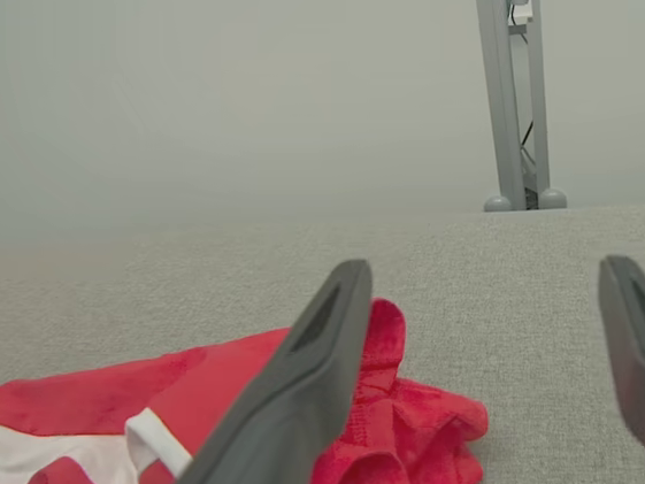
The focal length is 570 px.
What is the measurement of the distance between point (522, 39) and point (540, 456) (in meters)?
0.56

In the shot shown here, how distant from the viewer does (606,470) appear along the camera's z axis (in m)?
0.23

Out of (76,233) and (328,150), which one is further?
(76,233)

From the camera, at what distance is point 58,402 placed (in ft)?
1.02

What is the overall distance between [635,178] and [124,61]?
696 millimetres

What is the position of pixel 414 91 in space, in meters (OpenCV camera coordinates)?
(0.115, -0.194, 0.724)

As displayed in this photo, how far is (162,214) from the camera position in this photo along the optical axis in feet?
3.09

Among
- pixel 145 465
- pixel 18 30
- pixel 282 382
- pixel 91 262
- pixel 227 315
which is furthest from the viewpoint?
pixel 18 30

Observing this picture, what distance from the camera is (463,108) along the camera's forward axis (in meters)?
0.72

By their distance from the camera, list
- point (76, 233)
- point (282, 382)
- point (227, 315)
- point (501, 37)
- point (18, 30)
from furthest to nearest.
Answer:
point (76, 233) > point (18, 30) > point (501, 37) > point (227, 315) > point (282, 382)

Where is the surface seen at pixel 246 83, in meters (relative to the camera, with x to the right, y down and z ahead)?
(-0.095, -0.208, 0.792)

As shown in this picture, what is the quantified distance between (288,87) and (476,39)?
256 mm

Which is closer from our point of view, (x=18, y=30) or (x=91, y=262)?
(x=91, y=262)

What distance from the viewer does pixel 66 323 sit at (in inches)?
18.53

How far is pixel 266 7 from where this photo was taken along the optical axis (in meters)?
0.73

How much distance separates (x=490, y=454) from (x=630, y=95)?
0.56m

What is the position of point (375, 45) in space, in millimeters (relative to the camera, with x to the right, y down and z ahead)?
(64, -245, 710)

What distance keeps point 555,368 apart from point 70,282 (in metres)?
0.41

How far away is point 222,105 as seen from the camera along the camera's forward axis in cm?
81.9

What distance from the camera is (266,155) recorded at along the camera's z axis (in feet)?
2.75

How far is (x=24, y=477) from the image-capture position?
28.7cm

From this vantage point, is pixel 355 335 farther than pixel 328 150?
No

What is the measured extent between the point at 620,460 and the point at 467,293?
0.15m
